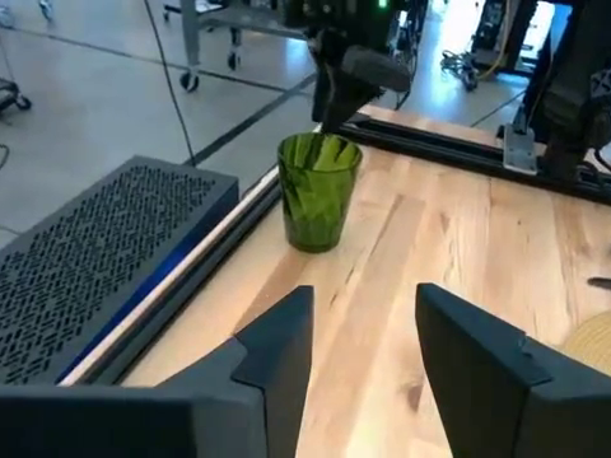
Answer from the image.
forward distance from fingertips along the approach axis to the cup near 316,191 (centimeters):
32.4
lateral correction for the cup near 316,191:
left
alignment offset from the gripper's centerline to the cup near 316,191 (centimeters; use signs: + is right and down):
[-2.8, 5.0]
